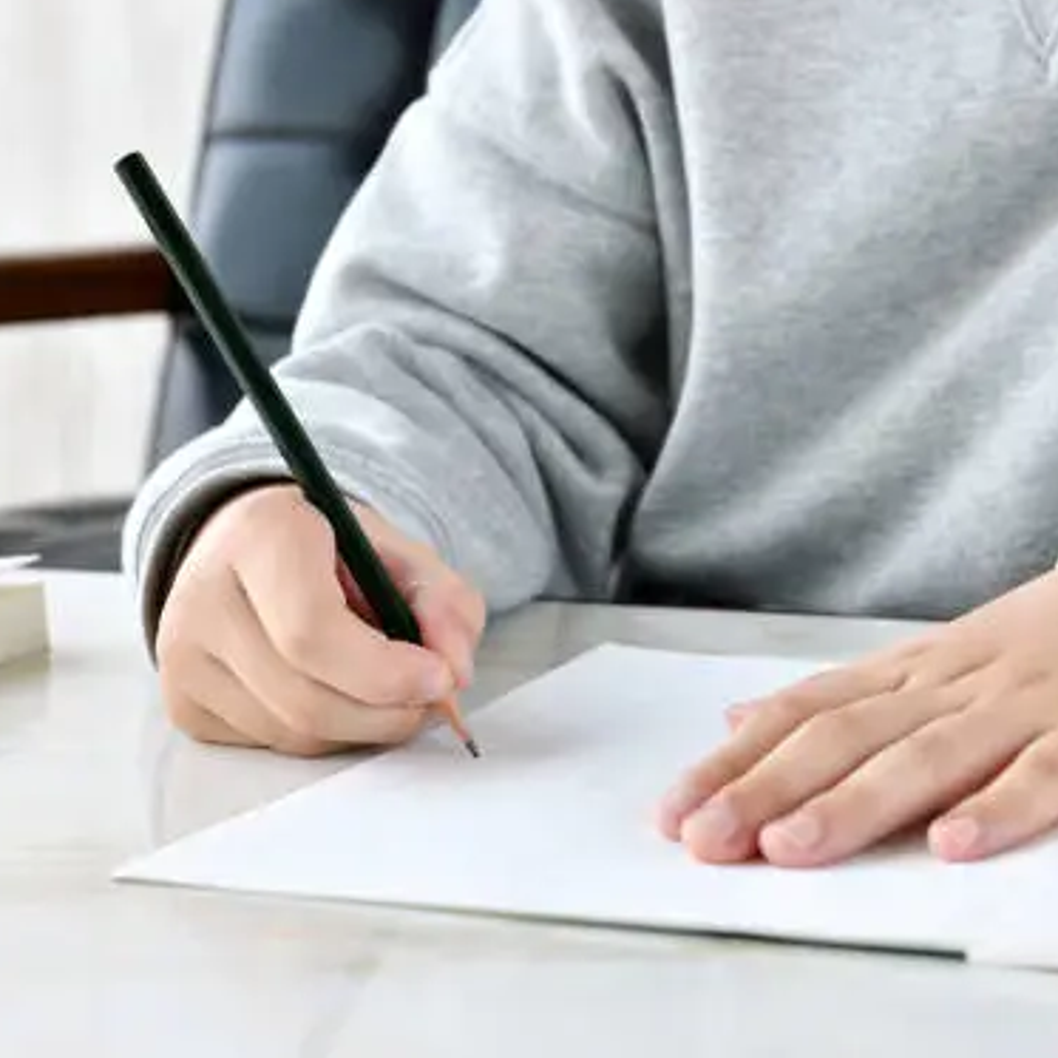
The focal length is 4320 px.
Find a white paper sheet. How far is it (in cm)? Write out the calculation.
Pixel: (568, 826)
Edge pixels: (126, 869), (985, 869)
Apparent span = 985 - 126 = 859 px
Real span ≈ 19.4 cm
Distance = focal length · real span / apparent span = 4320 · 19.4 / 859 = 97.6 cm
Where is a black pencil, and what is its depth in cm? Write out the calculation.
Pixel: (276, 409)
Edge pixels: (123, 160), (475, 755)
Apparent span = √((475 - 123)² + (755 - 160)²) = 691 px
Real span ≈ 17.3 cm
Distance = focal length · real span / apparent span = 4320 · 17.3 / 691 = 108.2 cm
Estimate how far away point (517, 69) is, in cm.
148.8
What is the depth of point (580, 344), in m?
1.458
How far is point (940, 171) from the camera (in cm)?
144.3
